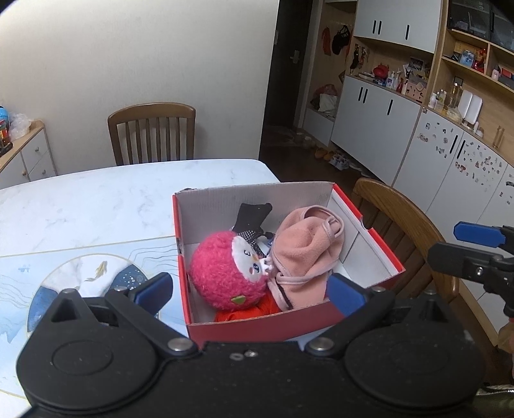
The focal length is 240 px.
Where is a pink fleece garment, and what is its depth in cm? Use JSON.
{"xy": [311, 249], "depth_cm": 30.5}
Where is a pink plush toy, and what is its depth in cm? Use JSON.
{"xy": [227, 273], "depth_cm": 25.0}
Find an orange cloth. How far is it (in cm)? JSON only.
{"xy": [266, 306], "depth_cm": 27.4}
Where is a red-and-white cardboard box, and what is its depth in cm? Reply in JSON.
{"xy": [202, 212], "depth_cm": 37.3}
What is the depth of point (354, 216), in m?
0.365
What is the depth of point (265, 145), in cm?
261.4
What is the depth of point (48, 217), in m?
0.401
